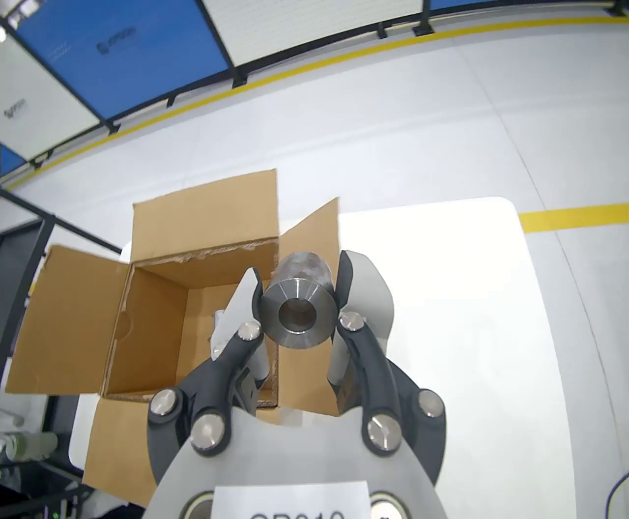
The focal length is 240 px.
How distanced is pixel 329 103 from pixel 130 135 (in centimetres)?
178.7

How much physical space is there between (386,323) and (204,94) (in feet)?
8.415

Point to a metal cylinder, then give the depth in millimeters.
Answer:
[297,305], 109 millimeters

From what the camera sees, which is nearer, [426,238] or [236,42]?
[426,238]

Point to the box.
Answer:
(203, 216)

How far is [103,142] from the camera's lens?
2.129 meters

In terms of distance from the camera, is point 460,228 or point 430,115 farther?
point 430,115

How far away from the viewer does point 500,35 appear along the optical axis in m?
1.503

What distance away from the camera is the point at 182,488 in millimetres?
49

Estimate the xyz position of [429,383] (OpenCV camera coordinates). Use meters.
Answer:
(0.193, 0.205, 0.379)

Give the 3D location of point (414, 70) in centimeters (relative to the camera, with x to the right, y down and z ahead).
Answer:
(71.9, -127.5, 155.3)

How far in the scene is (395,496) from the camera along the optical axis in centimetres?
4.8

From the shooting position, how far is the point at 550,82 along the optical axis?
1.274 metres

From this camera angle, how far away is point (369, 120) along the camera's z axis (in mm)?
1473

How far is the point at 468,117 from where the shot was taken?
1313 mm

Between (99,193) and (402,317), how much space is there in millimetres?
2378

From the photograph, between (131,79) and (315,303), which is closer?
(315,303)

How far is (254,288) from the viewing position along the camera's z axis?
0.361 feet

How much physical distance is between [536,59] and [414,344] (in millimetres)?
2173
